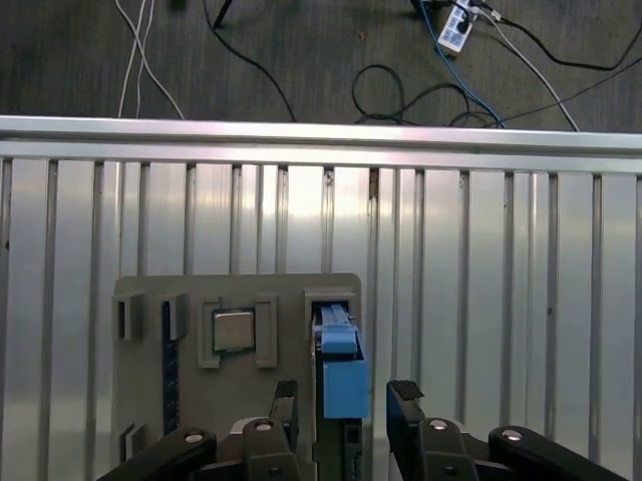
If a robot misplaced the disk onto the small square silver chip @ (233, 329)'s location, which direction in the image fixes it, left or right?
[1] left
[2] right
2
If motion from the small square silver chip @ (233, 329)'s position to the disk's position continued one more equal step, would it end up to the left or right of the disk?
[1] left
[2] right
2
